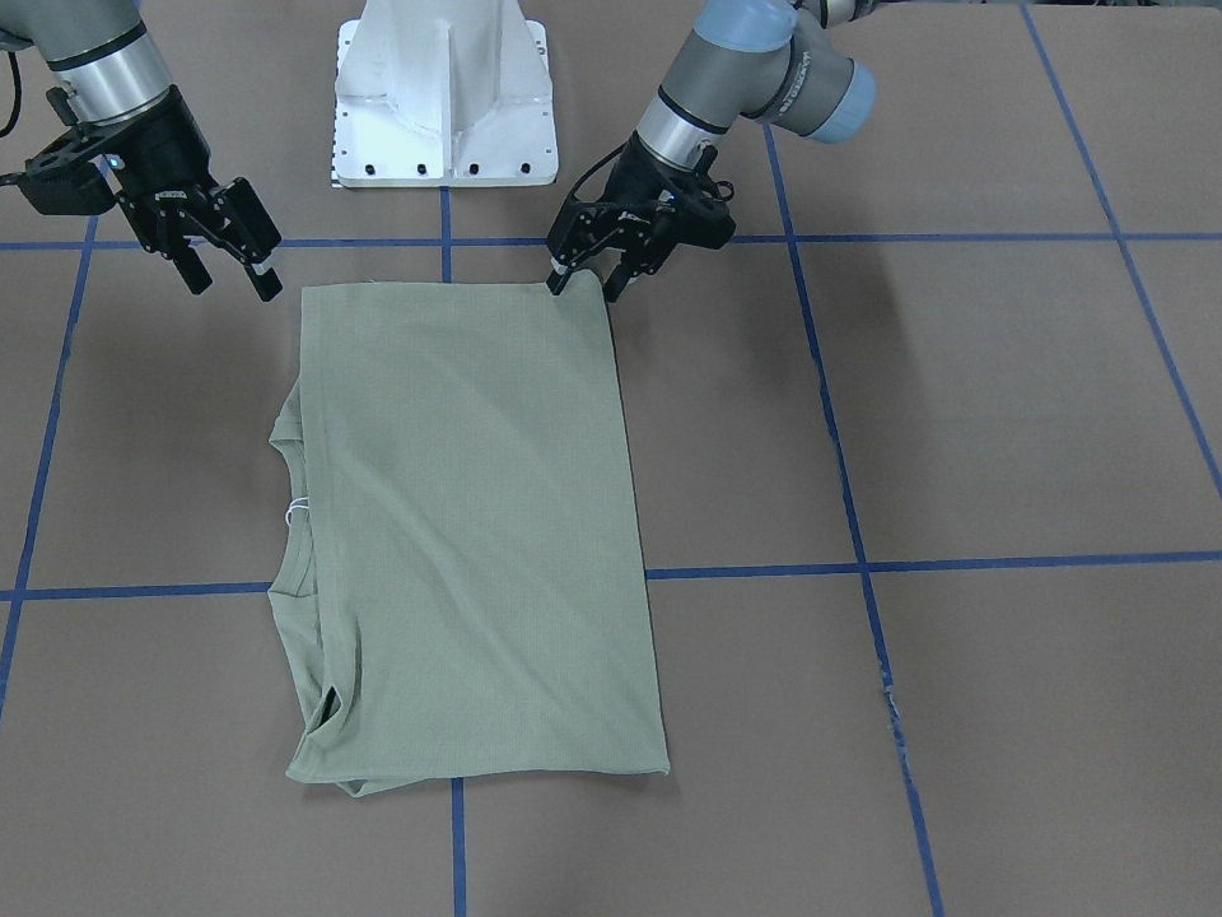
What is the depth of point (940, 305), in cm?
99.5
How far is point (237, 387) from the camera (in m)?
0.910
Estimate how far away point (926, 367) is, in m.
0.962
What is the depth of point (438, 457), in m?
0.877
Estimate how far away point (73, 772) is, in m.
0.750
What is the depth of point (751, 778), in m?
0.772
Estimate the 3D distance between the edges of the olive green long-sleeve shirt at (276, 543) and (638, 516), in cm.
35.0
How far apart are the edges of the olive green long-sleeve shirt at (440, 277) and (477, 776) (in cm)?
51.3
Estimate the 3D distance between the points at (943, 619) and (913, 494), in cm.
12.7
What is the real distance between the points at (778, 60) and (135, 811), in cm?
84.1
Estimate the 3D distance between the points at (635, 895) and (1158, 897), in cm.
44.9
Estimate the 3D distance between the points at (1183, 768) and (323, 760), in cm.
76.2
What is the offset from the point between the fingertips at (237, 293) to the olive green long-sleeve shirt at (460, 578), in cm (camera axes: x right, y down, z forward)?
19.5, 25.6, 3.0
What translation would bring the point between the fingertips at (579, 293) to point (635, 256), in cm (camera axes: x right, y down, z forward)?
5.5, -3.0, -4.1
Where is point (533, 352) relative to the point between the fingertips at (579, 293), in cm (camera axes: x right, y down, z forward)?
-5.0, 6.7, -2.7
